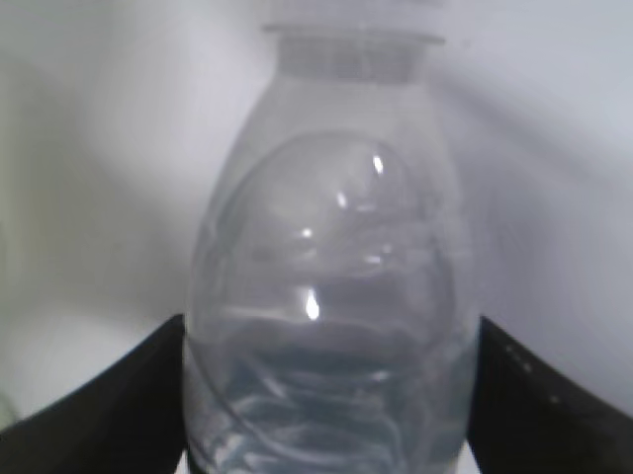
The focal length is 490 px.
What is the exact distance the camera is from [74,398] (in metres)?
0.081

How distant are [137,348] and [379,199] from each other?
66 mm

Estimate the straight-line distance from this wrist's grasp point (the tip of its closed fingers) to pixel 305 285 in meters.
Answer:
0.017

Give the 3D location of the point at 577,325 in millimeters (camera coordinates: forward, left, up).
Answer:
(130, -69, -28)

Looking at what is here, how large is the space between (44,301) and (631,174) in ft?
0.507

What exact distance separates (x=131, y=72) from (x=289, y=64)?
3.7 cm

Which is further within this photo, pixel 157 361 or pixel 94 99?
pixel 94 99

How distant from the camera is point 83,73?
0.378 feet

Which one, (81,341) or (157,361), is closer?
(157,361)

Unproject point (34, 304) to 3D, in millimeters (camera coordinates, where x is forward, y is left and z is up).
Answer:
(135, 78, -23)

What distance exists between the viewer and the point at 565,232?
0.122 metres

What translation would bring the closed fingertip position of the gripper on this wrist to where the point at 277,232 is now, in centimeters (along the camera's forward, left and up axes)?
(0.7, 1.2, 2.8)

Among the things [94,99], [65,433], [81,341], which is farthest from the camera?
[81,341]

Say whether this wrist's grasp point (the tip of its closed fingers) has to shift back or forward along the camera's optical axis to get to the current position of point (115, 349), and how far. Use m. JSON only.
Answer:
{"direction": "forward", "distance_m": 0.018}

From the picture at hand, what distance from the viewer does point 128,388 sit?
0.084 metres

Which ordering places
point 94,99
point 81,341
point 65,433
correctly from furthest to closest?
point 81,341 > point 94,99 > point 65,433

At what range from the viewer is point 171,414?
3.95 inches

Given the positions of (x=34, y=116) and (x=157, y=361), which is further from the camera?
(x=34, y=116)

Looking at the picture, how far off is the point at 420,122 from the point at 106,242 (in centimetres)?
8.6

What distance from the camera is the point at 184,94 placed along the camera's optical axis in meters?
0.116

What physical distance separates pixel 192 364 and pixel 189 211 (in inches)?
1.49

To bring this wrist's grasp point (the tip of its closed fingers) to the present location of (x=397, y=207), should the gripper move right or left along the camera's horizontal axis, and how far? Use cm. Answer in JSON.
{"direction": "right", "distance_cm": 1.8}

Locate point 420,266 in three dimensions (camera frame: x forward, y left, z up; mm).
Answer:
(128, -27, -12)

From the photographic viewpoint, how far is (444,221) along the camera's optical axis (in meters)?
0.124

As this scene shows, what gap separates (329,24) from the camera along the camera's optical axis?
0.110m

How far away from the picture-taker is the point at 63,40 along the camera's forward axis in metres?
0.113

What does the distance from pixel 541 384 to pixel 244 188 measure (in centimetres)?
7.8
